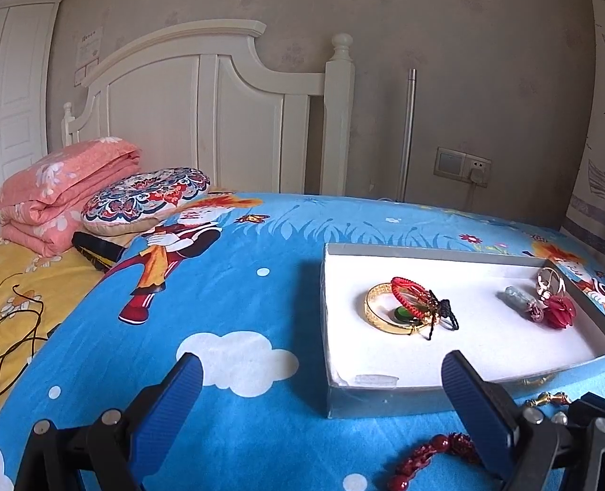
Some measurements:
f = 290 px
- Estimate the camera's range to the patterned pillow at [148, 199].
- 60.8 cm from the camera.
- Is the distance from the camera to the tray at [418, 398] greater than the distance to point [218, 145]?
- no
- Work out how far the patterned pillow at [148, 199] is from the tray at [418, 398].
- Looks like 66.2 cm.
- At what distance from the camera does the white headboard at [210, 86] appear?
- I'd estimate 86.1 cm.
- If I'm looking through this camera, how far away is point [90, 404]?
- Point [90, 404] sits about 13.9 cm away.
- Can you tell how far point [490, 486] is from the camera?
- The depth is 9.3 cm.
